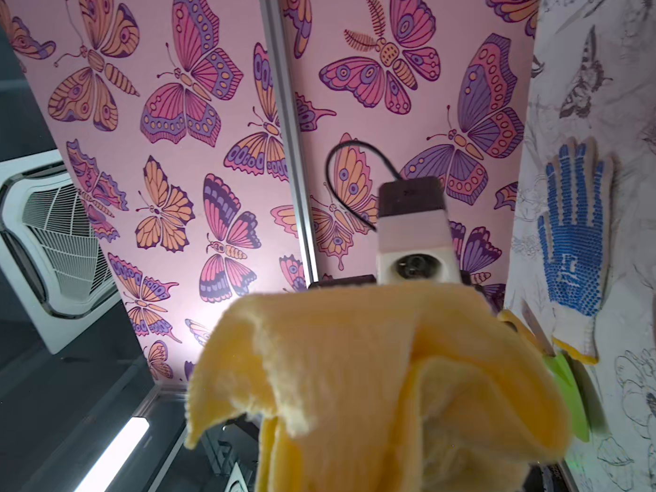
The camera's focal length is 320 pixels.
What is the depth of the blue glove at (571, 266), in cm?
32.9
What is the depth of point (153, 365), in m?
0.949
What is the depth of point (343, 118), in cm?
58.6
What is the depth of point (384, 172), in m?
0.614
